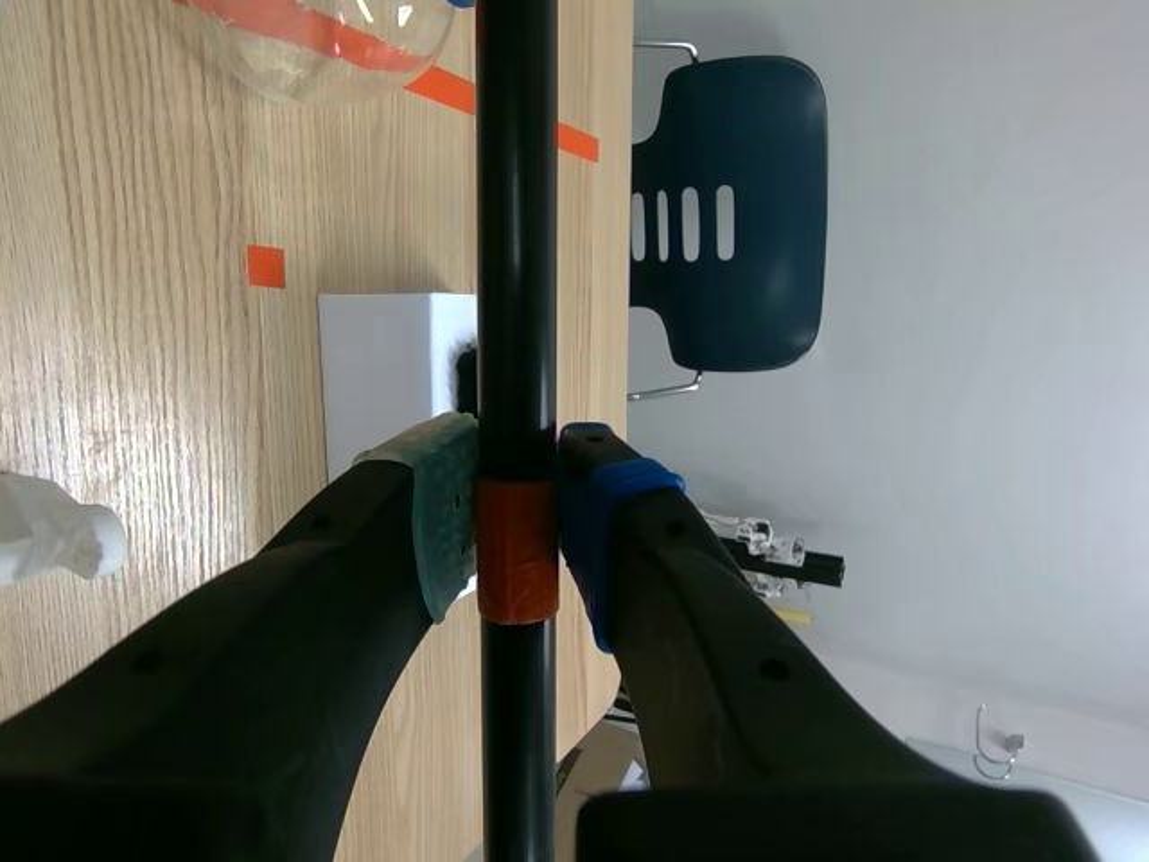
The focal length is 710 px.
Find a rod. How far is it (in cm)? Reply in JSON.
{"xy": [516, 31], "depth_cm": 10.6}
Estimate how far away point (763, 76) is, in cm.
94.7
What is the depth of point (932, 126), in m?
1.392
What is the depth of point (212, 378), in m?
0.315
